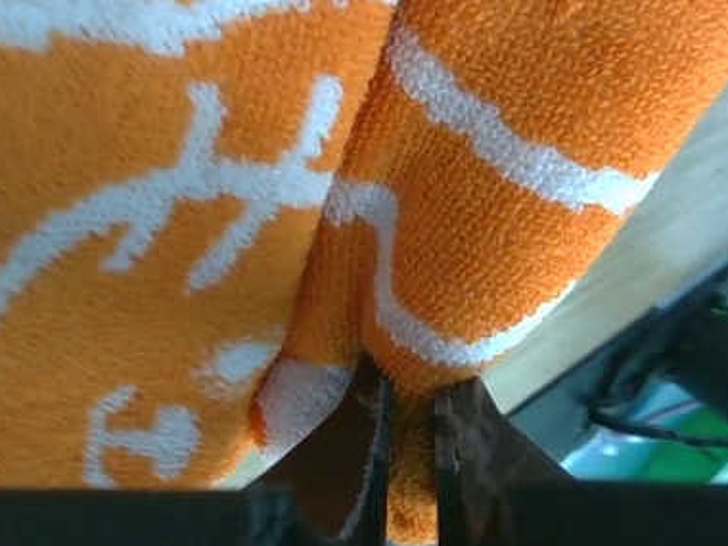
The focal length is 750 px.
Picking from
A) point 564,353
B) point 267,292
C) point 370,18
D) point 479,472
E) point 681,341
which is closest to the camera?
point 479,472

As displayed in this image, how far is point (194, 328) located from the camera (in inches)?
4.82

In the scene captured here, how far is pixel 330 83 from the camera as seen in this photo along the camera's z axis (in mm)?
108

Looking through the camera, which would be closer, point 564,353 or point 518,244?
point 518,244

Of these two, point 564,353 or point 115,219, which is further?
point 564,353

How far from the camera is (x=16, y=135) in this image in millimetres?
86

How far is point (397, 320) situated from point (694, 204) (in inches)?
11.06

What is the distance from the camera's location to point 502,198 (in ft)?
0.357

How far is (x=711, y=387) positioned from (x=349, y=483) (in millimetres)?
412

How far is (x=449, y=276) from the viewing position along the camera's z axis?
11.4cm

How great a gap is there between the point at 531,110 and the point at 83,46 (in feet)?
0.189

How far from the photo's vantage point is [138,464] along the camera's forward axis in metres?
0.132

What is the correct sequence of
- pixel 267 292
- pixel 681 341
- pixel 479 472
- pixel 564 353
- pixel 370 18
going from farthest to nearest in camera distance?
pixel 681 341, pixel 564 353, pixel 267 292, pixel 370 18, pixel 479 472

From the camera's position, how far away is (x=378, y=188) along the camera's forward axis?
0.119 metres

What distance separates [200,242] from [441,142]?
3.8 cm

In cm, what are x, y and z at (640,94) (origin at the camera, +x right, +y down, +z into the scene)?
(3.9, -2.5, 10.3)

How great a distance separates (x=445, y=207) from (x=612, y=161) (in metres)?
0.026

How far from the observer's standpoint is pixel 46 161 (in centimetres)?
9.0

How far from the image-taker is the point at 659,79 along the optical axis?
103mm

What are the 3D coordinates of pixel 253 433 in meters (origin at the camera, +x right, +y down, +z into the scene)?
(-0.022, 0.032, 0.152)

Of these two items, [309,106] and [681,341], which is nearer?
[309,106]

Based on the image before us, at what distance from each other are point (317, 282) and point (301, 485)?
5.5 cm

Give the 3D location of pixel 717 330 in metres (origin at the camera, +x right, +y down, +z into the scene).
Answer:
(0.213, 0.035, 0.436)
